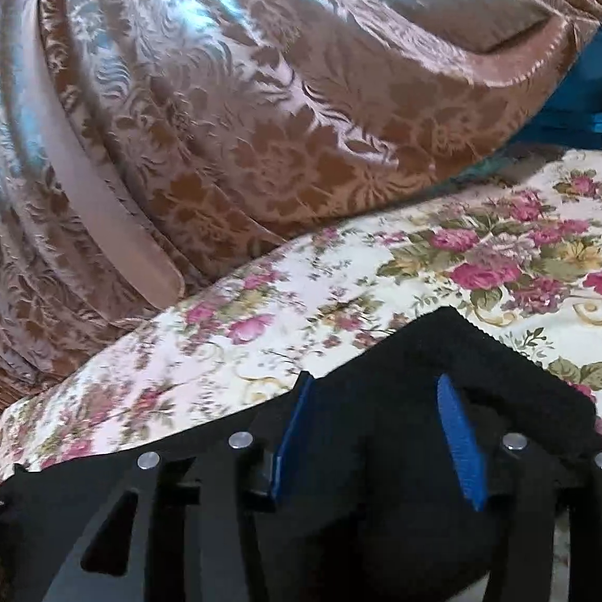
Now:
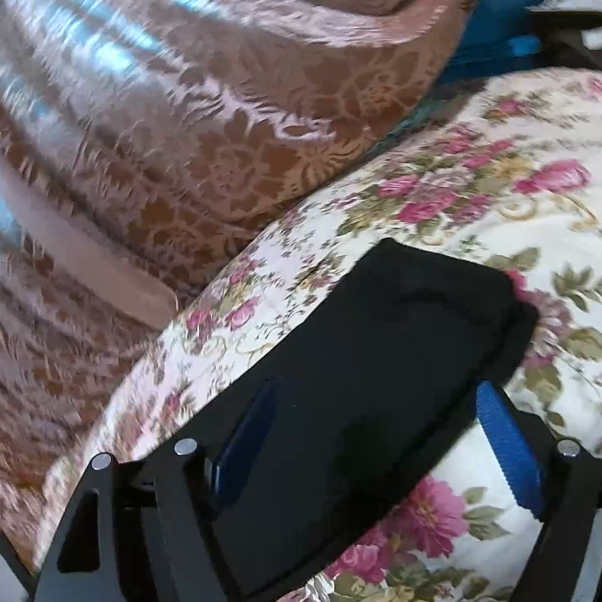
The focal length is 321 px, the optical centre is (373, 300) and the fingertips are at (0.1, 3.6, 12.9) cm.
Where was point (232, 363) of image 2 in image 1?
[226, 383]
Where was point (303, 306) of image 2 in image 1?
[323, 346]
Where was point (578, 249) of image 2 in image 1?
out of view
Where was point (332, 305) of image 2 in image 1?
[363, 364]
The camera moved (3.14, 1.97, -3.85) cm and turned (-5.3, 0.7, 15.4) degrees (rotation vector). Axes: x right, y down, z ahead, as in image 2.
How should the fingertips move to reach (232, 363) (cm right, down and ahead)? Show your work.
In image 1: (226, 383)
Lens distortion: too large to triangulate
Depth ~ 31.5 cm
Right of the camera ~ -15.0 cm
Down from the camera ~ 6.7 cm
From the fingertips = (right, down, depth) - fingertips = (-15.0, 6.7, 31.5) - (0.1, 3.6, 12.9) = (-15.1, 3.1, 18.6) cm
Between the fingers? no
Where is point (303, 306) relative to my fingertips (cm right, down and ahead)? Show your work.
In image 1: (323, 346)
Lens distortion: small
With the camera's turn undone = (323, 346) rotated by (5.3, -0.7, -15.4) degrees = (330, 328)
Parallax in x = 330 - 303 = 27 px
Pixels from centre = 330 - 373 = -43 px
Depth = (focal length * move right - pixels from centre * move ahead) / parallax = (321 * 3.14 - (-43) * (-3.85)) / 27 = (1007.94 - 165.55) / 27 = 842.39 / 27 = 31.2 cm
Right of the camera = (x - centre x) * depth / focal length = (303 - 373) * 31.2 / 321 = -6.8 cm
Down from the camera = (y - centre y) * depth / focal length = (306 - 300) * 31.2 / 321 = 0.6 cm
From the fingertips = (right, down, depth) - fingertips = (-6.8, 0.6, 31.2) - (0.1, 3.6, 12.9) = (-6.9, -3.0, 18.3) cm
Between the fingers? no
